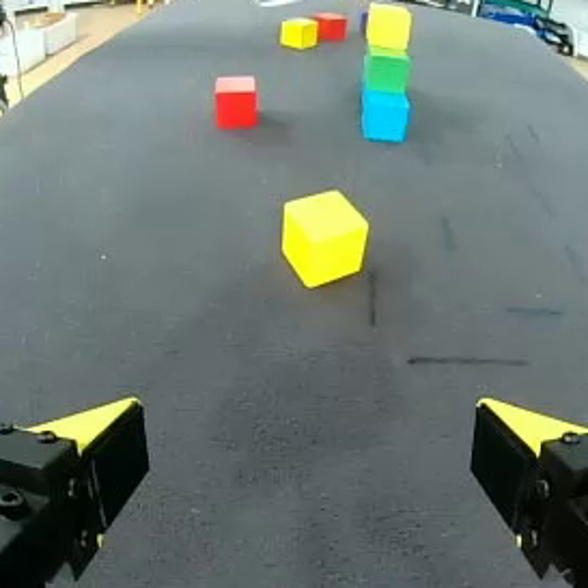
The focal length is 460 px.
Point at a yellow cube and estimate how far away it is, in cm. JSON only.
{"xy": [324, 229], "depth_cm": 20.4}
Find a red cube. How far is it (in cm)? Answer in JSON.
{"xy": [238, 95], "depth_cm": 31.9}
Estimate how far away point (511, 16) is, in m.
3.401
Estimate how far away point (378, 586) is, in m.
0.116
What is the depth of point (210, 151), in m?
0.302
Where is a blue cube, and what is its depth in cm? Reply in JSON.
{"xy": [386, 110], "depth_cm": 32.1}
